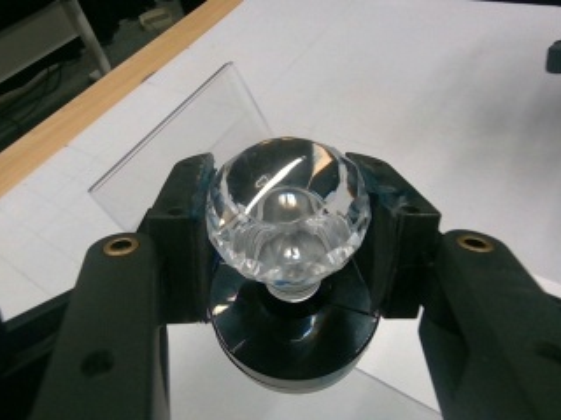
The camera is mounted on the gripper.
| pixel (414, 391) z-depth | 211 mm. |
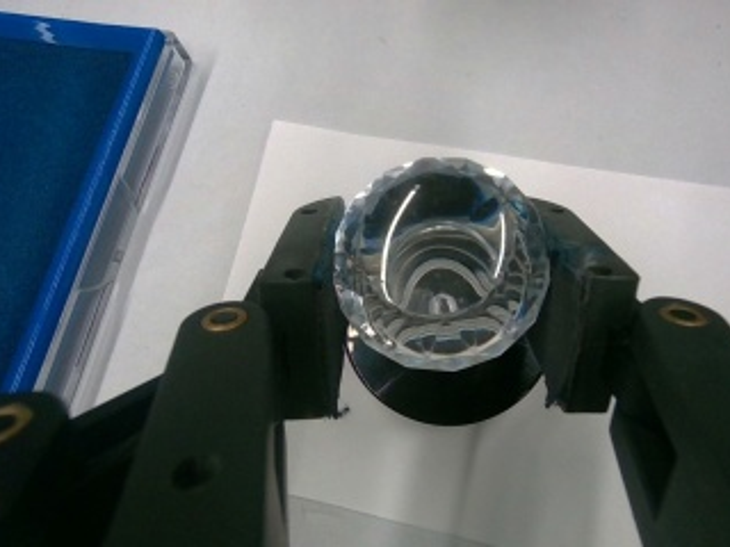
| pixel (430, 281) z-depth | 82 mm. |
